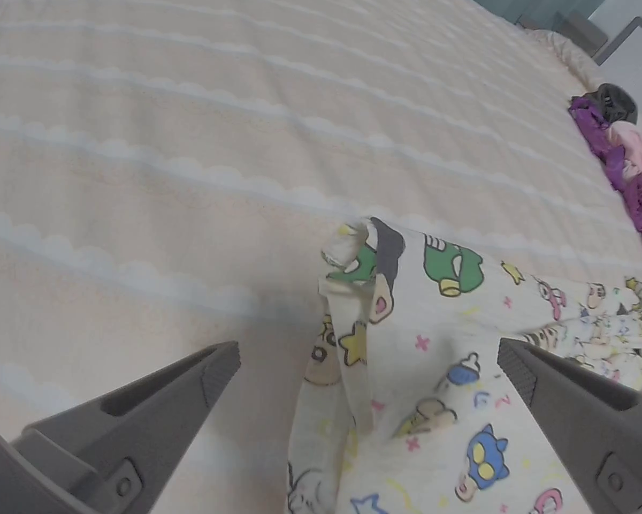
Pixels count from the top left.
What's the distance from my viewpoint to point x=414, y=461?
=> Roughly 0.129 meters
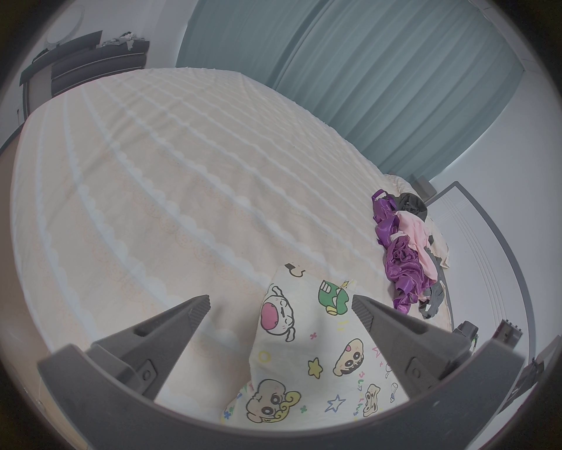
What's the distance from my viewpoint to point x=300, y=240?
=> Roughly 0.236 meters
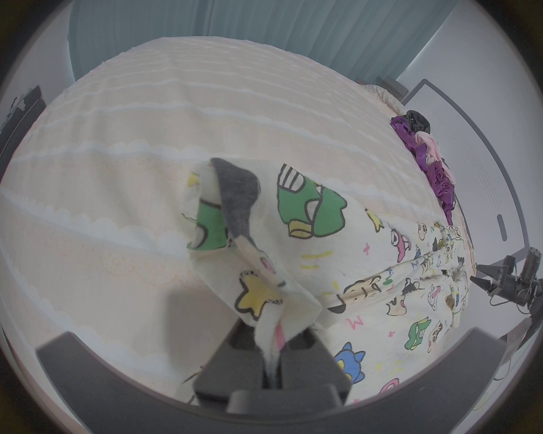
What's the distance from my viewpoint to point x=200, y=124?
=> Roughly 0.123 meters
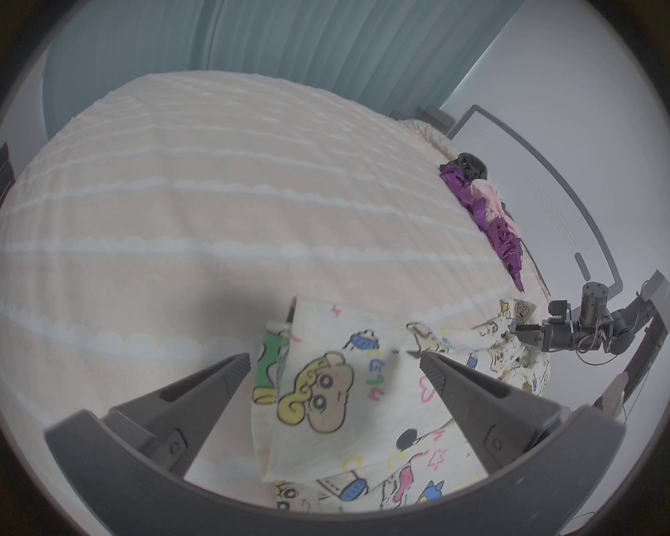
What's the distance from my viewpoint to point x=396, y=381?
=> Roughly 0.109 meters
